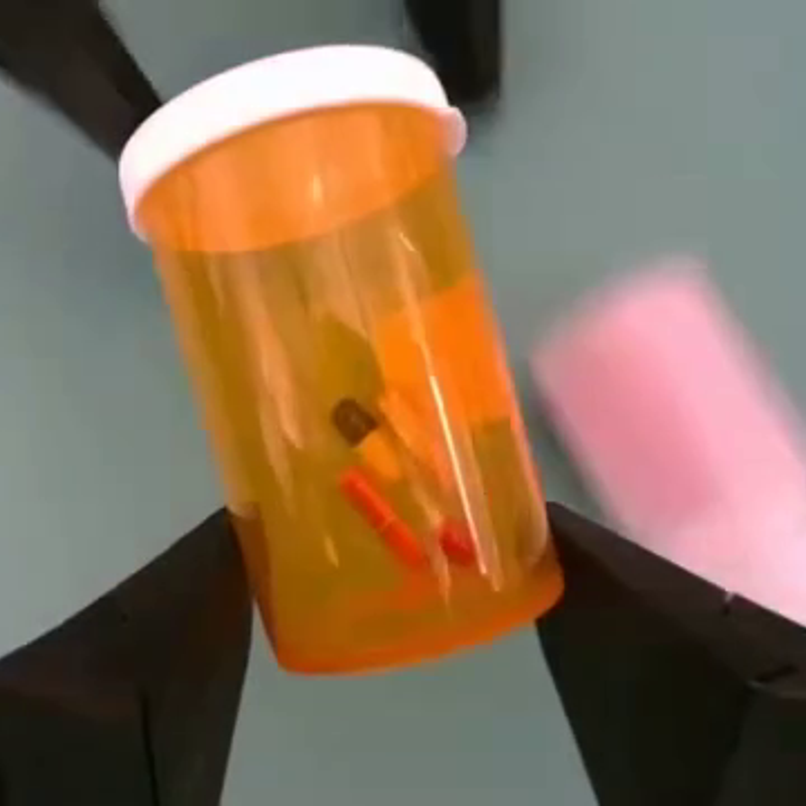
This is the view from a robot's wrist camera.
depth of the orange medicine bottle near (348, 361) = 8.1 cm
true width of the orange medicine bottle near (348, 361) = 3.8 cm
